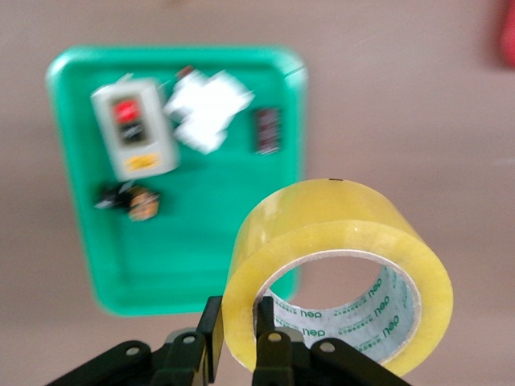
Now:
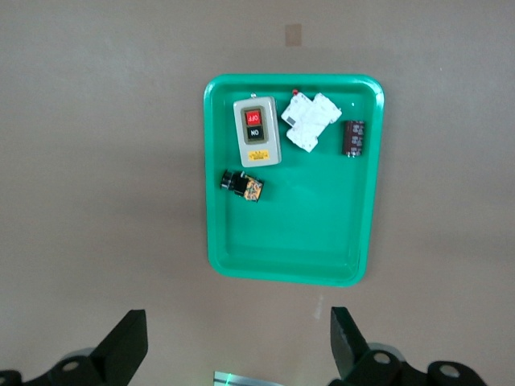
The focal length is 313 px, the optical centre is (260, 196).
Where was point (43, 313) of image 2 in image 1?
out of view
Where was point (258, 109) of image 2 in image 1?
[133, 99]
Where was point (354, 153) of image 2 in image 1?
[271, 149]
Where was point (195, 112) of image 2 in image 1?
[45, 103]
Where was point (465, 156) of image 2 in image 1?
[396, 143]
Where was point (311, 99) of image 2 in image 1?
[208, 81]
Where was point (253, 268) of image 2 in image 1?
[161, 300]
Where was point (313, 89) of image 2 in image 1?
[209, 68]
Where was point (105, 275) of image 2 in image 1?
out of view
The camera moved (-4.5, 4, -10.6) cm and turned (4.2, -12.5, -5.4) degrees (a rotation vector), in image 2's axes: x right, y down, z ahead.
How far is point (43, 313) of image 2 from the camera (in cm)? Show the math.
Match in image 1: out of view, so can't triangulate
Depth ≈ 66.7 cm
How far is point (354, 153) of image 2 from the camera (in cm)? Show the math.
Match in image 1: (271, 149)
Lens distortion: small
With the camera's turn undone = (271, 149) rotated by (-4.2, 12.5, 5.4) degrees = (344, 176)
Disparity in y = 176 - 153 = 23 px
Pixels from centre = 176 - 196 = -20 px
Depth = (focal length * move down - pixels from centre * move ahead) / disparity = (313 * 4 - (-20) * (-10.6)) / 23 = (1252 - 212) / 23 = 1040 / 23 = 45.2 cm
